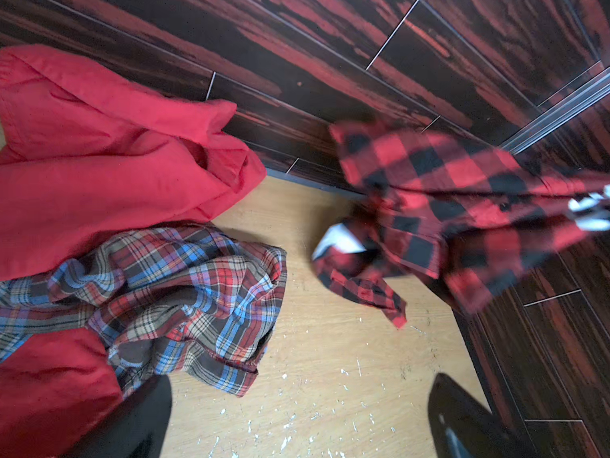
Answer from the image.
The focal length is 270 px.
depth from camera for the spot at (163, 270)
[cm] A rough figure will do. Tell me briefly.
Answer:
Around 29 centimeters.
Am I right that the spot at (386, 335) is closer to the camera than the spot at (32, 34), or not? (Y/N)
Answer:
N
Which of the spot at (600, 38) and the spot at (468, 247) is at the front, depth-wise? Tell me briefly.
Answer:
The closer one is the spot at (468, 247).
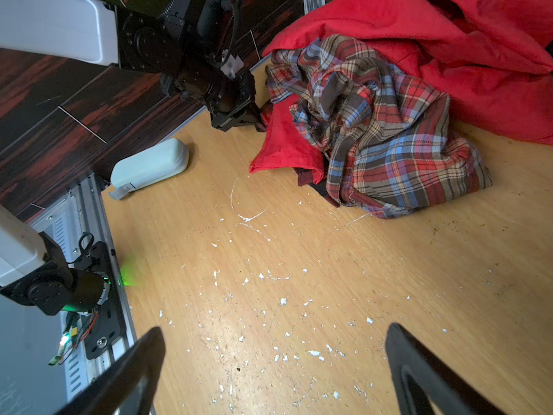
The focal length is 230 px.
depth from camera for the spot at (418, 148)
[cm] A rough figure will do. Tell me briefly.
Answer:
Around 29 centimeters.
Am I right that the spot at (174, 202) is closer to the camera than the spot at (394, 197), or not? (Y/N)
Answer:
N
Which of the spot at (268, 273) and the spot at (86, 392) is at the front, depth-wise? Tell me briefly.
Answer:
The closer one is the spot at (86, 392).
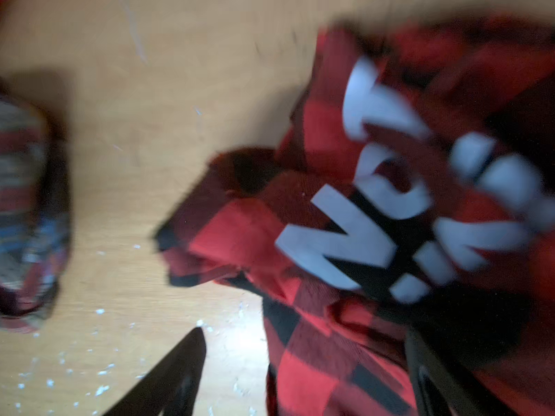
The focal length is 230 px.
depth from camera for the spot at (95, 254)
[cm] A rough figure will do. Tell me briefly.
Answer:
Around 24 centimeters.
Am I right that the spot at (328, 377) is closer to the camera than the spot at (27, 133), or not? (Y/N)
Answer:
Y
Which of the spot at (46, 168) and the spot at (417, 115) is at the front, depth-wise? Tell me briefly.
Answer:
The closer one is the spot at (417, 115).
